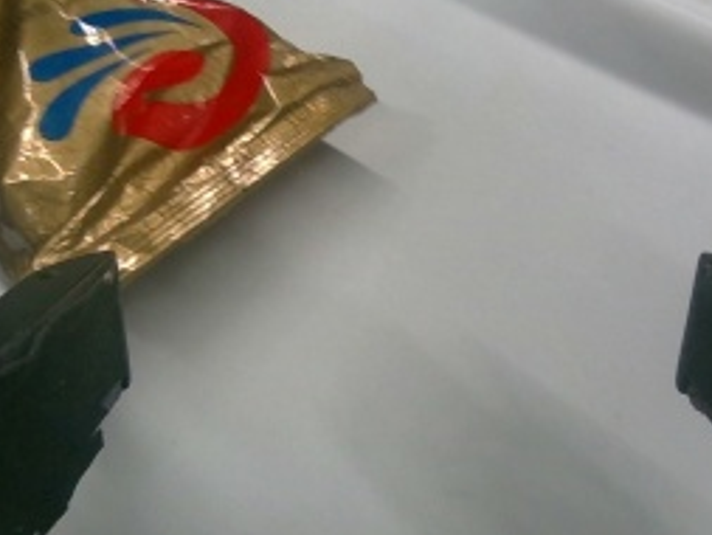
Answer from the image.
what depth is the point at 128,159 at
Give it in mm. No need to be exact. 133
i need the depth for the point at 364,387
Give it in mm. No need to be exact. 140
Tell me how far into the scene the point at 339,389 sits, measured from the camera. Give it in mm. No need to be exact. 140
